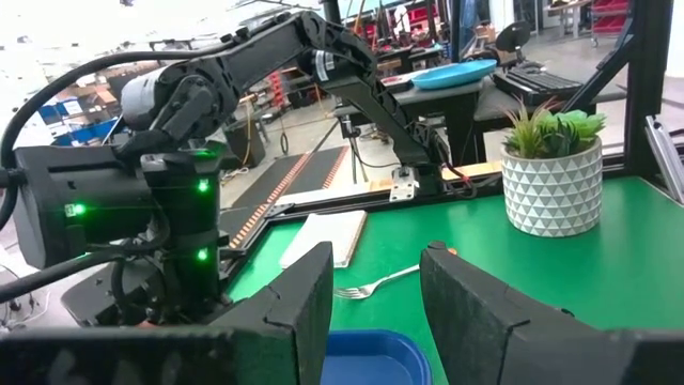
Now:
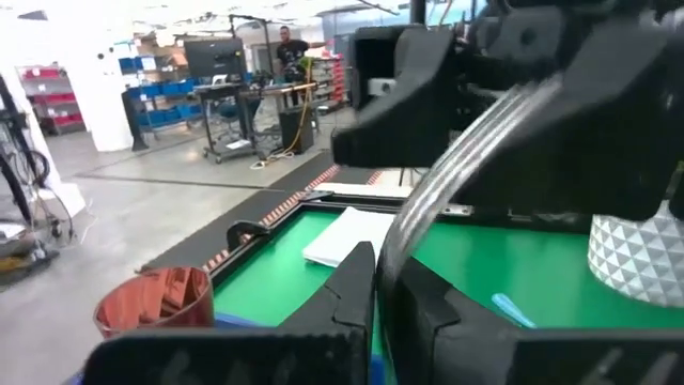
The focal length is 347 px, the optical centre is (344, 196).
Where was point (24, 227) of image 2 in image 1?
out of view
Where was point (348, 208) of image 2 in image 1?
[310, 214]
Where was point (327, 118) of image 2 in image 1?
[273, 125]
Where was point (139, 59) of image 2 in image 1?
[61, 104]
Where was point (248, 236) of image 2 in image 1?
[226, 262]
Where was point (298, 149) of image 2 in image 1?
[252, 162]
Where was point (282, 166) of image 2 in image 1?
[239, 183]
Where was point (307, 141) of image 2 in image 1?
[258, 153]
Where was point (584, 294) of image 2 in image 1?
[510, 245]
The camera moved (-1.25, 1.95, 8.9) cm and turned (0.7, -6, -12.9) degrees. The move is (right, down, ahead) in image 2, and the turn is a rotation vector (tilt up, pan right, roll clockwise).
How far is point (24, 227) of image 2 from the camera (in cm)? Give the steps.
In image 1: out of view, so can't triangulate
Depth: about 272.1 cm
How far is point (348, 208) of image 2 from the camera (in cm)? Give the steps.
In image 1: (310, 214)
Lens distortion: small
With the camera's turn undone = (310, 214) rotated by (-0.7, 6, 12.9) degrees = (343, 214)
Disparity in y = 214 - 208 = 6 px, too small to triangulate
Depth: about 75.0 cm
